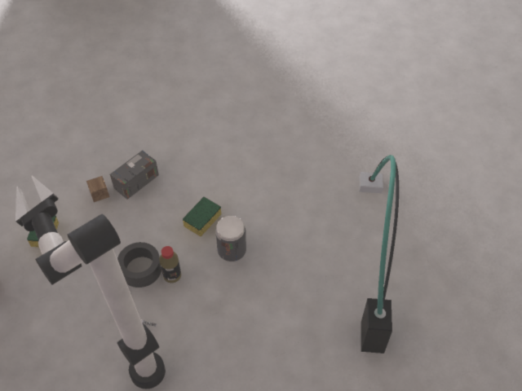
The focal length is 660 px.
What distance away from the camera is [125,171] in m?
1.855

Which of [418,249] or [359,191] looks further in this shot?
[359,191]

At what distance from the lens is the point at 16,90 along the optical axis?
214.7 cm

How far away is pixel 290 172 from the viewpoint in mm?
1941

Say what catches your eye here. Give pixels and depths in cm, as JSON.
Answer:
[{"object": "sponge", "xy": [201, 216], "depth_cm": 180.1}, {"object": "block", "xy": [98, 188], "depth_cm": 184.6}]

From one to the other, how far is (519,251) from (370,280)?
0.420 metres

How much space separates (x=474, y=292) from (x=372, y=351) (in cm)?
32.5

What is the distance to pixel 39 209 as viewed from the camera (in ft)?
4.704

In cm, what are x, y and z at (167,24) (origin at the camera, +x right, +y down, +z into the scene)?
(-33.1, -60.6, 234.4)

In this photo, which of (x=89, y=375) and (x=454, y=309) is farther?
(x=454, y=309)

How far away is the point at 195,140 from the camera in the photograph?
201.5 cm

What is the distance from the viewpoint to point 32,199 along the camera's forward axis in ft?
6.169

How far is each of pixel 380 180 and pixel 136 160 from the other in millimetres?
697

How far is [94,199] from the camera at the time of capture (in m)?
1.866

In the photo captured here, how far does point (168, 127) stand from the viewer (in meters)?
2.048

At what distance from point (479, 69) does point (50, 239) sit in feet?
4.999

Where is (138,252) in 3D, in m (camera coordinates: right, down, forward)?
(-0.325, 0.152, 1.748)

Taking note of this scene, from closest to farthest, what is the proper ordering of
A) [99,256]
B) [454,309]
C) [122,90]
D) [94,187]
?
1. [99,256]
2. [454,309]
3. [94,187]
4. [122,90]
